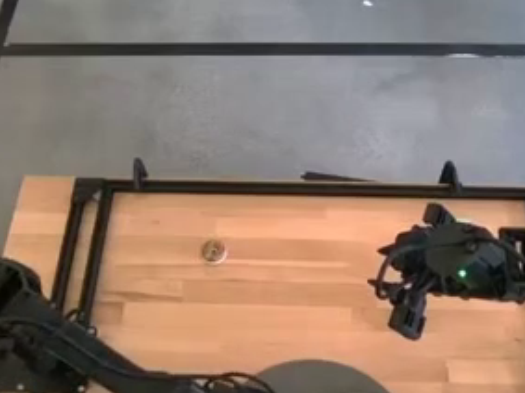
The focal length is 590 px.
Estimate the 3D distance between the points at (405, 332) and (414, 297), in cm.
5.4
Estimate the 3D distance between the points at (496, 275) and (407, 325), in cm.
13.5
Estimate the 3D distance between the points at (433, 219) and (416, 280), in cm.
11.4
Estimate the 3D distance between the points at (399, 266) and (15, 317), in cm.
44.1
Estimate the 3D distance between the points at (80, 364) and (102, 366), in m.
0.024
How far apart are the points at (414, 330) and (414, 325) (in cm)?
0.7
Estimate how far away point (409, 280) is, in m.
0.713
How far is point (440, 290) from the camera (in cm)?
75.6
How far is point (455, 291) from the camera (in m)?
0.741
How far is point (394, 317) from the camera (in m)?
0.759
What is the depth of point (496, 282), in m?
0.688
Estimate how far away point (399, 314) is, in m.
0.755
